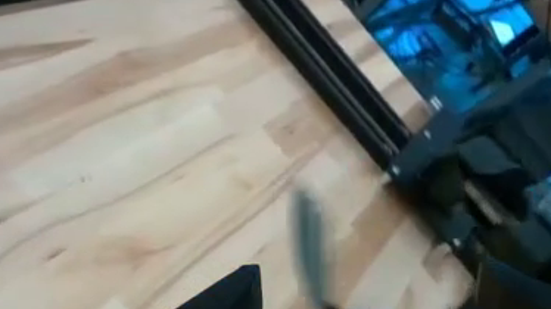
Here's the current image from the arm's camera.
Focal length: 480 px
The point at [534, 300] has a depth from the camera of 8 cm.
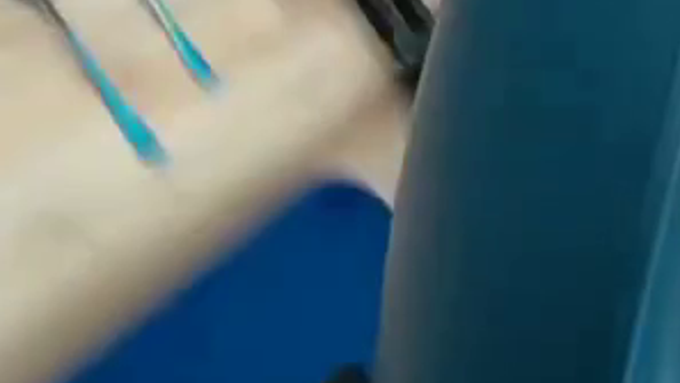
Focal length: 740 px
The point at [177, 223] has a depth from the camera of 54 cm.
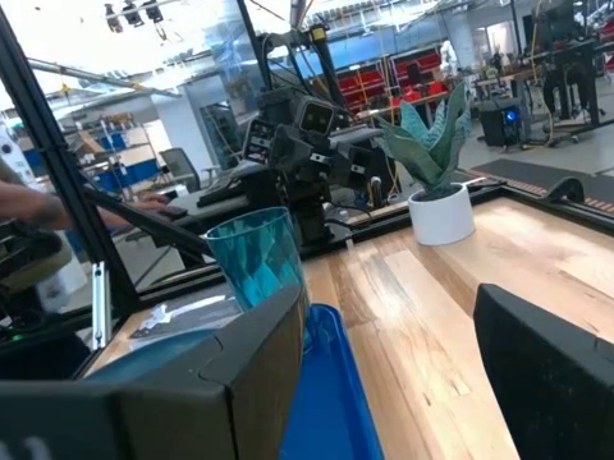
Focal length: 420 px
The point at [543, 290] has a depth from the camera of 43 cm.
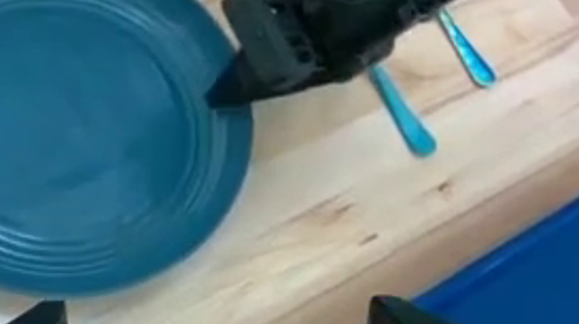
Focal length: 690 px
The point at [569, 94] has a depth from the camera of 62 cm.
